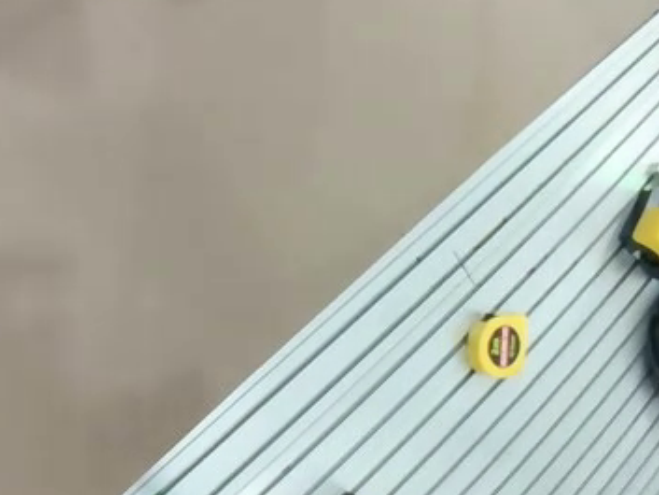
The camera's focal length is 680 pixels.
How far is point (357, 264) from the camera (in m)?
0.417
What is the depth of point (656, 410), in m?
0.758
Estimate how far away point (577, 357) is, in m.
0.690
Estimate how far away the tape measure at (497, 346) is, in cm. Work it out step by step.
Physical size ~ 5.7 cm
Opposite edges: (497, 314), (497, 376)
Size in pixels = 376 - 314 = 62 px
Distance = focal length * physical size / size in pixels = 680 * 5.7 / 62 = 62.5 cm
